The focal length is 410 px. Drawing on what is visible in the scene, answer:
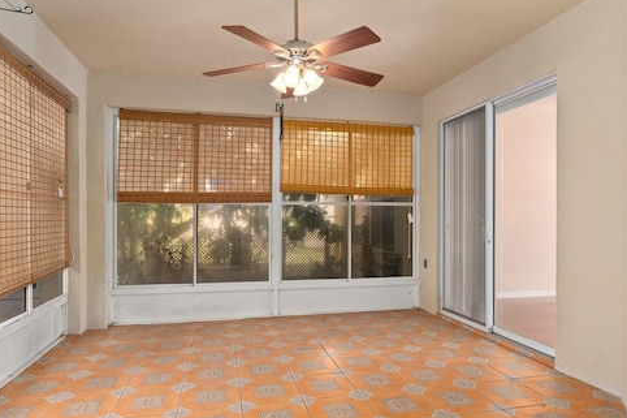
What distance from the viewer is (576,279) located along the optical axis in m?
3.26

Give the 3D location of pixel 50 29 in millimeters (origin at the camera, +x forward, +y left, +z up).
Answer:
(3626, 2351, 1598)

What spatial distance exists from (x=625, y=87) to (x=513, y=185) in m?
3.45

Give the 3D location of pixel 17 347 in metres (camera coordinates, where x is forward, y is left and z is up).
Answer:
(3.33, 2.47, -1.15)

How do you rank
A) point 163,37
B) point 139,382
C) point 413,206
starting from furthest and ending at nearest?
1. point 413,206
2. point 163,37
3. point 139,382

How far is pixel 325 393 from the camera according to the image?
292cm

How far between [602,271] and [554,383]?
36.6 inches

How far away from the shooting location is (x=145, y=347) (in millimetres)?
4006

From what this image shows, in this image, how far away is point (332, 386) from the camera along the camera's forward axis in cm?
306

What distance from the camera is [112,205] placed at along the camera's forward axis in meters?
4.89

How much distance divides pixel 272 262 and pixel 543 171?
4.27 metres

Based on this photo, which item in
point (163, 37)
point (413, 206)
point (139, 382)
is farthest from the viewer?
point (413, 206)

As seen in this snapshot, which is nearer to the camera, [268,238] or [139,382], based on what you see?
[139,382]

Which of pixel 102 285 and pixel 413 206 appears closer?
pixel 102 285

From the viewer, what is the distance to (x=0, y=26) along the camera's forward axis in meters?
2.83

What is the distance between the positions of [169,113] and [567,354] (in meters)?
4.77

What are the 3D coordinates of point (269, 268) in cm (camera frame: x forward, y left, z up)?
(531, 58, -79)

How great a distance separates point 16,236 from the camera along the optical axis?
10.4 ft

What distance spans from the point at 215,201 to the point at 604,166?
3.92 metres

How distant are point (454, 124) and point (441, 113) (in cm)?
22

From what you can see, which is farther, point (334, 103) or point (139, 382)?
point (334, 103)

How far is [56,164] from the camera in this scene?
13.3ft

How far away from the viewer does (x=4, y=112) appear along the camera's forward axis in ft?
9.95
